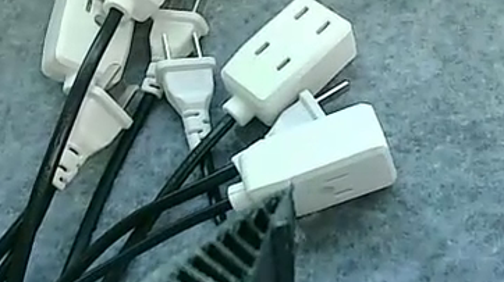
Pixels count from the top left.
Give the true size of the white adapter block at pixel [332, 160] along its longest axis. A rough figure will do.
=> 2 inches
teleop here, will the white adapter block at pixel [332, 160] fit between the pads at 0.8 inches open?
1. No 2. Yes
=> 1.
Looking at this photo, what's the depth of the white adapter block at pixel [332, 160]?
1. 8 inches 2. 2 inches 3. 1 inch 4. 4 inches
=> 1.
